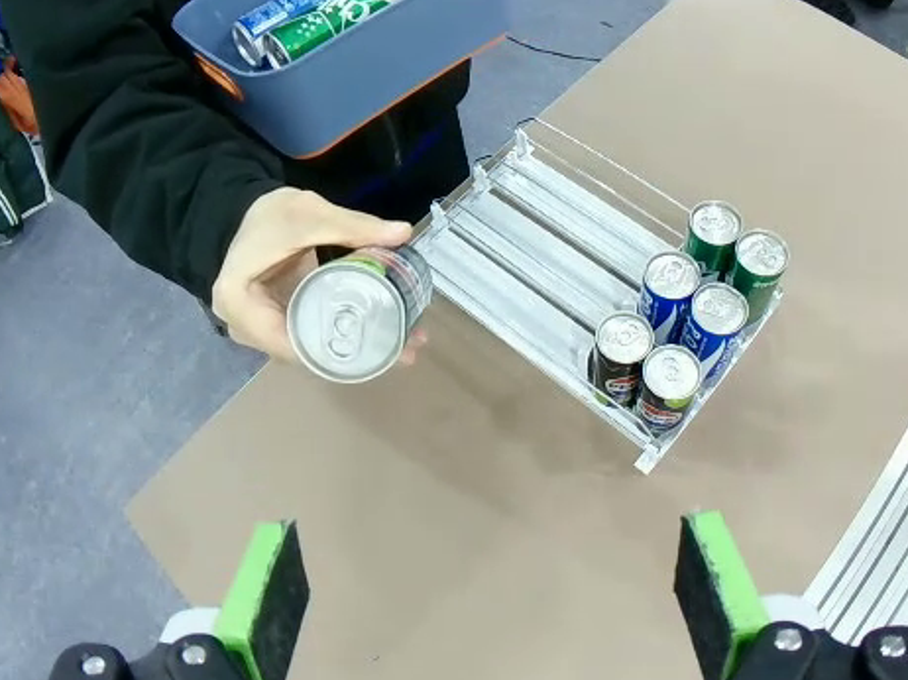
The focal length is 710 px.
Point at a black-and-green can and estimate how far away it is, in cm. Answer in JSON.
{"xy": [761, 256], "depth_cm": 62.1}
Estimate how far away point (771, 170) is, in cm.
83.8
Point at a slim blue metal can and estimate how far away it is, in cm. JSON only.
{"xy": [718, 305], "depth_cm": 60.2}
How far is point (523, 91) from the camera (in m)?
2.15
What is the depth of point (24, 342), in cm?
186.0
